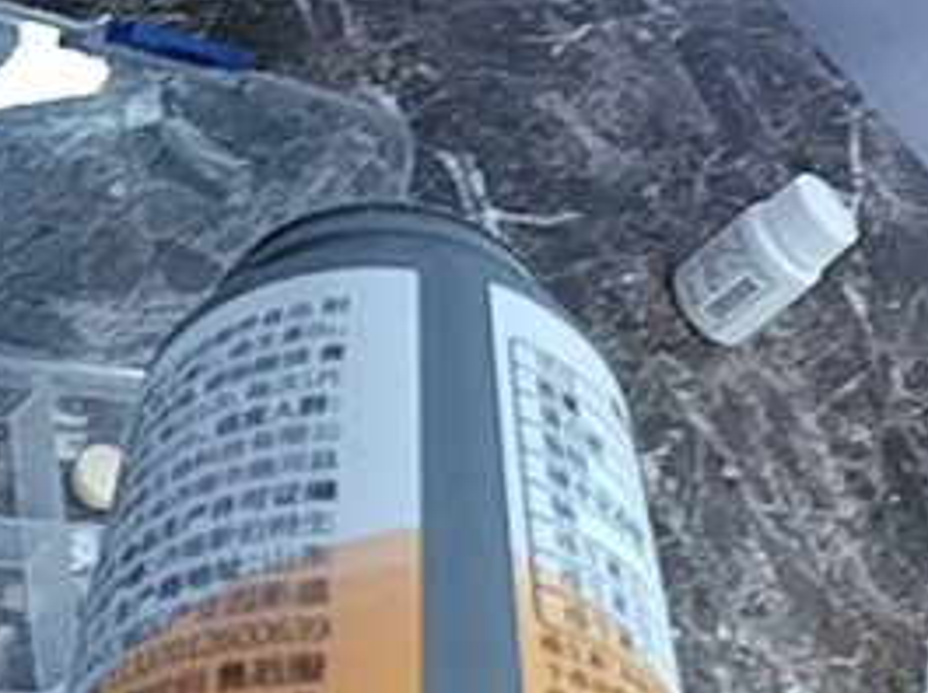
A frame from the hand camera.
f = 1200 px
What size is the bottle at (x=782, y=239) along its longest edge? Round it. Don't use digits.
Six centimetres.
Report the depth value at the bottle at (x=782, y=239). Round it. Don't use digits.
Thirty-seven centimetres.
